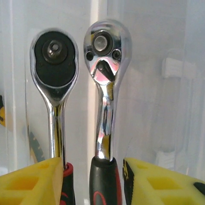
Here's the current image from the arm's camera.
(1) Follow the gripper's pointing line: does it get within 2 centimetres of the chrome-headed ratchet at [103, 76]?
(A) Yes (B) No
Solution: B
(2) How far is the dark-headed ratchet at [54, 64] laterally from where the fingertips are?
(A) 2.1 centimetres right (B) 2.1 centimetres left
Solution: B
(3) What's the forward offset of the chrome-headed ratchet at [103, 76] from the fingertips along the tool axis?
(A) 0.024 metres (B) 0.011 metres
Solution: A
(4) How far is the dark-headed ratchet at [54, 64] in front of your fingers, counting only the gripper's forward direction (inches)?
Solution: 0.9 inches
